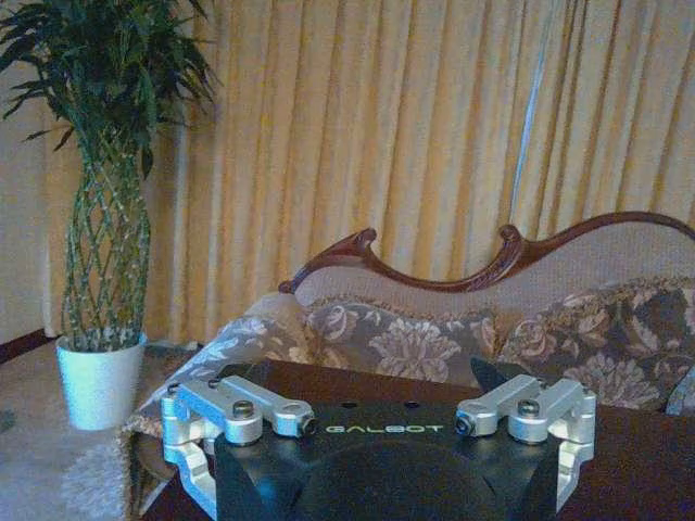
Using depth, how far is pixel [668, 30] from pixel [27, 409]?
It comes to 3.4 meters.
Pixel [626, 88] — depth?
Depth: 2.1 meters.
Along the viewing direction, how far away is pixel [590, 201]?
The depth is 2.2 meters.
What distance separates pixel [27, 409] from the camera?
It's 1.8 meters away.
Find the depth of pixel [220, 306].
It's 2.4 meters away.
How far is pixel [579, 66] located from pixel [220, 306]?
It's about 2.2 meters.
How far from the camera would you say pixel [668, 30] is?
2.0 meters.
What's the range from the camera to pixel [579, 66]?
Roughly 2.1 meters.
